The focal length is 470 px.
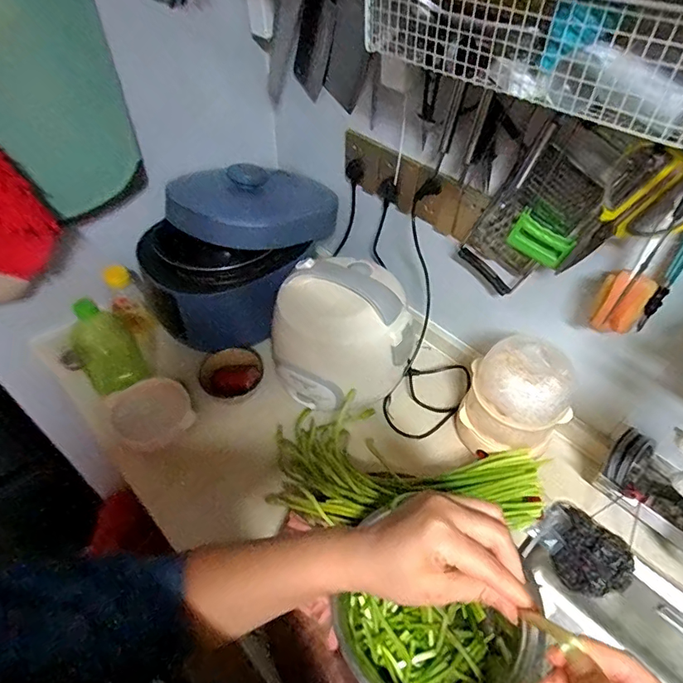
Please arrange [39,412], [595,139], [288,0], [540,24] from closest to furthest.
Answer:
[540,24] < [595,139] < [288,0] < [39,412]

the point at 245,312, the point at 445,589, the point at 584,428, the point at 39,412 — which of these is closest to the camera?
the point at 445,589

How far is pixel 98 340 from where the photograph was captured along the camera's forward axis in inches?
35.36

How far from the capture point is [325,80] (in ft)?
2.56

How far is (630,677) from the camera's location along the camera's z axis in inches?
10.11

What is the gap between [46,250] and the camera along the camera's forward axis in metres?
0.89

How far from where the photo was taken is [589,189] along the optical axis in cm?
56.4

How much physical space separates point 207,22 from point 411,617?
0.91 metres

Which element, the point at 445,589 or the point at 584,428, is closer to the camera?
the point at 445,589

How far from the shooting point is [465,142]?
2.038 ft

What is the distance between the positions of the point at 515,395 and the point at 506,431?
75 mm

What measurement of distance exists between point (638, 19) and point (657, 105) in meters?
0.06

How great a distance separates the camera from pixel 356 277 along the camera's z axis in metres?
0.77

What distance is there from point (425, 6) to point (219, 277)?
1.747ft

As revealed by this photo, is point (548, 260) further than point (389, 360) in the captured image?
No

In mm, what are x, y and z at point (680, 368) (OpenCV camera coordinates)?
(461, 37, 634)

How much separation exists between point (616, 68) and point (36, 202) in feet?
2.76

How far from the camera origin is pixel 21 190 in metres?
0.77

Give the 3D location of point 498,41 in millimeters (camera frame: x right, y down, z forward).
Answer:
(139, -267, 415)

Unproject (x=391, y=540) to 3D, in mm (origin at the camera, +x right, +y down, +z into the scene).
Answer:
(36, 141, 331)

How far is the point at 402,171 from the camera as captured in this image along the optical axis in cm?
73.7

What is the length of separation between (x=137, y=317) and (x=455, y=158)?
0.67 m
